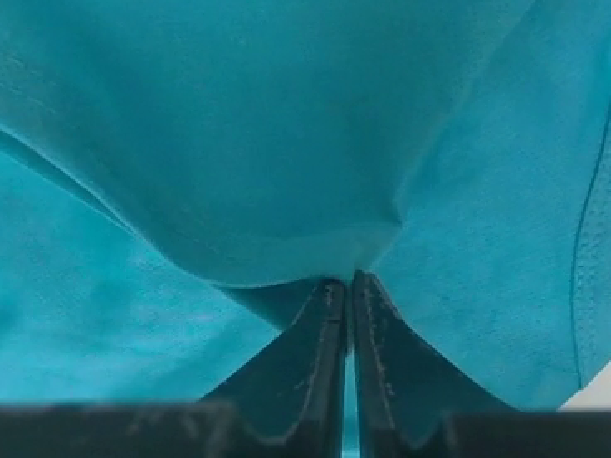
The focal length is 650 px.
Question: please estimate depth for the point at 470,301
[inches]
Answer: 7.9

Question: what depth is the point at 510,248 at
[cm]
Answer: 19.0

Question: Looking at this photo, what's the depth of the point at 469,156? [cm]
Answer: 18.2

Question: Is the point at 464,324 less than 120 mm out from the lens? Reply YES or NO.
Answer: NO

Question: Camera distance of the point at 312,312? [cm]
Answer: 11.5

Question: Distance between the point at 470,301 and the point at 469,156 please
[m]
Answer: 0.048

